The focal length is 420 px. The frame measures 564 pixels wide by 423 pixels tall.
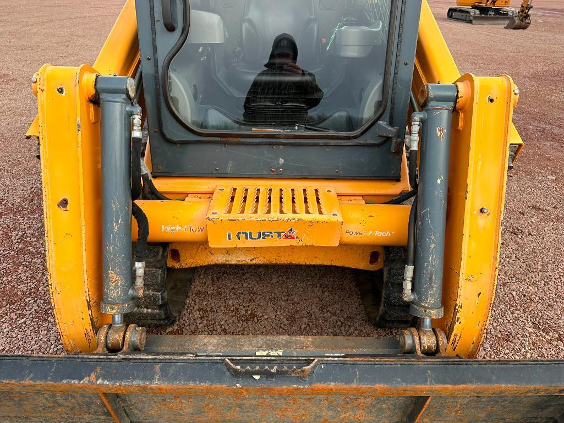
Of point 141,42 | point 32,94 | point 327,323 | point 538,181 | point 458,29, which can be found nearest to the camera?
point 141,42

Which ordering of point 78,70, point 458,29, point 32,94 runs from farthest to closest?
1. point 458,29
2. point 32,94
3. point 78,70

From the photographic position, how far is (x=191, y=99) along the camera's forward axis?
8.17 ft

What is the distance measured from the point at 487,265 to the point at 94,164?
1.92 meters

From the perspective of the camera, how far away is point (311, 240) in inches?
83.4

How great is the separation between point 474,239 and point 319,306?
1.36 m

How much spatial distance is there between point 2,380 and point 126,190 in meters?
0.88

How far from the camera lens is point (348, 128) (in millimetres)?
2547

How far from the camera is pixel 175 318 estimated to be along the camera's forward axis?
284 centimetres

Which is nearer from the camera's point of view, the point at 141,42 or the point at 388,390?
the point at 388,390

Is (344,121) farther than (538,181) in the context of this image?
No

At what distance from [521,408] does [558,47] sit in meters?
16.5

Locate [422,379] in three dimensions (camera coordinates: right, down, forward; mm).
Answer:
(513, 611, 1538)

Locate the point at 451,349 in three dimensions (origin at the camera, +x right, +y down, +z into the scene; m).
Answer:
(0.79, 0.64, 1.97)

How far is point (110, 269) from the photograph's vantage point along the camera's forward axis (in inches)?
76.0

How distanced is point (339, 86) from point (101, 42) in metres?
13.0

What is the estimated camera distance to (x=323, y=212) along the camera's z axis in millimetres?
2148

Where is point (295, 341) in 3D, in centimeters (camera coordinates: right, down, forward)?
(7, 64, 208)

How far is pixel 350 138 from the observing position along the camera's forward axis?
8.21ft

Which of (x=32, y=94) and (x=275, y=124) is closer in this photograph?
(x=275, y=124)

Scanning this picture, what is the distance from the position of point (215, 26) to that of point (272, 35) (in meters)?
0.32

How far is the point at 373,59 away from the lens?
2.42m

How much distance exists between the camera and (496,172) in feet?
6.39
